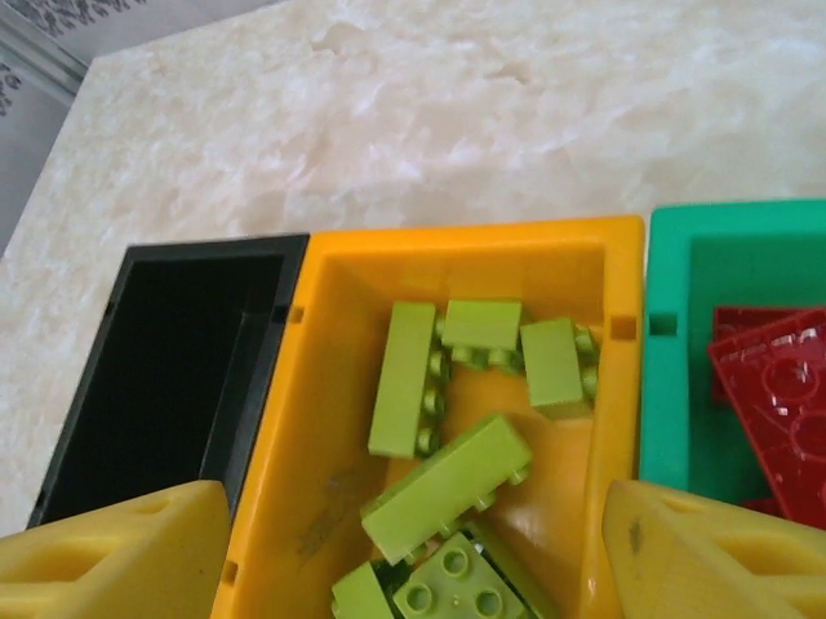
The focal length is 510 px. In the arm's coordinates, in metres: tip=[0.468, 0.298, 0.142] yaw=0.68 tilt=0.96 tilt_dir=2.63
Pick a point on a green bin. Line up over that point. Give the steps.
Green bin: at (671, 387)
Where the gripper would land: (565, 520)
Gap right in the image ≈ 0.046 m
Gap up in the image ≈ 0.028 m
Image right, in the arm's axes = (cos(yaw), sin(yaw)) = (cos(0.68), sin(0.68)) = (0.778, 0.629)
Image up, in the arm's axes = (-sin(yaw), cos(yaw)) = (-0.629, 0.778)
Move = gap right × image right + gap up × image up = 0.046 × (0.778, 0.629) + 0.028 × (-0.629, 0.778) = (0.018, 0.051) m
New position = tip + move = (0.468, 0.298) + (0.018, 0.051) = (0.486, 0.349) m
Length of the move = √(0.018² + 0.051²) = 0.054 m
Lined up to begin with (within 0.02 m)? 0.054 ≥ 0.02, so no
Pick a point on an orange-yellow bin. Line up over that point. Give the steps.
Orange-yellow bin: at (568, 252)
Where the gripper would land: (565, 520)
Gap right in the image ≈ 0.026 m
Gap up in the image ≈ 0.073 m
Image right, in the arm's axes = (cos(yaw), sin(yaw)) = (cos(0.68), sin(0.68)) = (0.778, 0.629)
Image up, in the arm's axes = (-sin(yaw), cos(yaw)) = (-0.629, 0.778)
Move = gap right × image right + gap up × image up = 0.026 × (0.778, 0.629) + 0.073 × (-0.629, 0.778) = (-0.026, 0.073) m
New position = tip + move = (0.468, 0.298) + (-0.026, 0.073) = (0.442, 0.371) m
Length of the move = √((-0.026)² + 0.073²) = 0.077 m
Lined up to begin with (within 0.02 m)? 0.077 ≥ 0.02, so no
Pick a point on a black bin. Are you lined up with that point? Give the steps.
Black bin: at (168, 374)
Where the gripper would land: (565, 520)
Gap right in the image ≈ -0.190 m
Gap up in the image ≈ 0.075 m
Image right, in the arm's axes = (cos(yaw), sin(yaw)) = (cos(0.68), sin(0.68)) = (0.778, 0.629)
Image up, in the arm's axes = (-sin(yaw), cos(yaw)) = (-0.629, 0.778)
Move = gap right × image right + gap up × image up = -0.190 × (0.778, 0.629) + 0.075 × (-0.629, 0.778) = (-0.195, -0.061) m
New position = tip + move = (0.468, 0.298) + (-0.195, -0.061) = (0.273, 0.237) m
Length of the move = √((-0.195)² + (-0.061)²) = 0.204 m
Lined up (within 0.02 m)? 0.204 ≥ 0.02, so no
